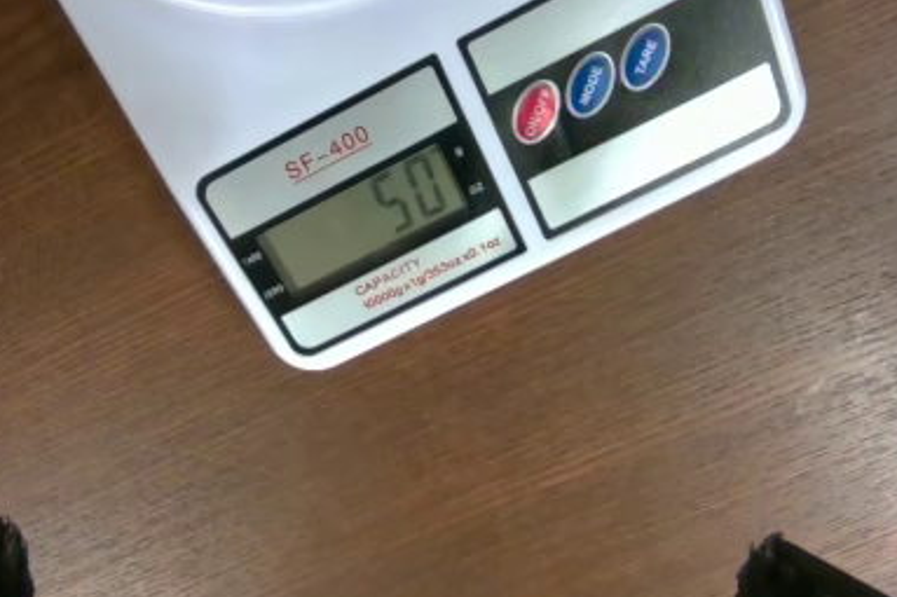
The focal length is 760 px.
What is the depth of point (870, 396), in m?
0.227
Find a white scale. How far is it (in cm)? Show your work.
Pixel: (429, 90)
Endpoints: (134, 126), (797, 126)
Apparent size = 797 - 134 = 663 px
Actual size ~ 16.5 cm
Distance from the camera = focal length * actual size / apparent size = 760 * 16.5 / 663 = 18.9 cm
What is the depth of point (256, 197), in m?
0.193
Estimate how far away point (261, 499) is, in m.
0.240
